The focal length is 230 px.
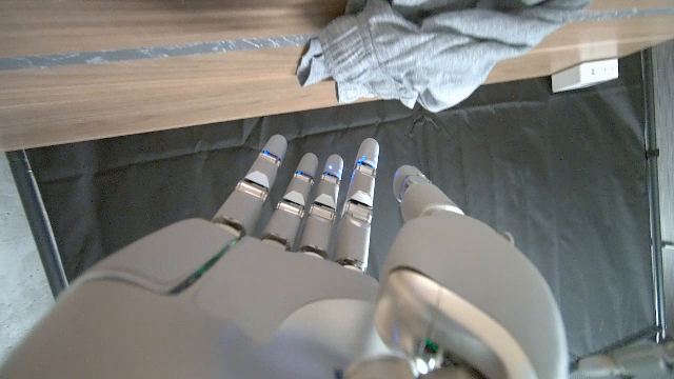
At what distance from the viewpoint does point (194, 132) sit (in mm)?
457

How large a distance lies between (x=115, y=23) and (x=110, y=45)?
0.03m

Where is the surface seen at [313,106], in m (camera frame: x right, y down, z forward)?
(-0.040, -0.169, 0.480)

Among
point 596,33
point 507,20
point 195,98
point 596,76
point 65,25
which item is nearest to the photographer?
point 65,25

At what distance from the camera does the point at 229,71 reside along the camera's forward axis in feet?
0.90

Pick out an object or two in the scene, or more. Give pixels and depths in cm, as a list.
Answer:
- shorts [432, 42]: 19.3 cm

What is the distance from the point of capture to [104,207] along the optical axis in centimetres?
43.4

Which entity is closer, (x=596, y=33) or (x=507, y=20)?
(x=507, y=20)

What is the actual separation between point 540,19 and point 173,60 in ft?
1.15

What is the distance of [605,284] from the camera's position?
28.59 inches

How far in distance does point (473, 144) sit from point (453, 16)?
49.6 centimetres

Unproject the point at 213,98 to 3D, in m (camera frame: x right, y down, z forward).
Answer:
(-0.176, -0.132, 0.343)

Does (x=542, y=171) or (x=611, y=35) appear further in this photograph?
(x=542, y=171)

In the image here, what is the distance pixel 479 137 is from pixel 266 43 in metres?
0.59

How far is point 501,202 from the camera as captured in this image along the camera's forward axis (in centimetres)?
63.3

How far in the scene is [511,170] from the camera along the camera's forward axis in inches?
25.23

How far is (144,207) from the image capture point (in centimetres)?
44.7

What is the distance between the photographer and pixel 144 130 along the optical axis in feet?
1.38
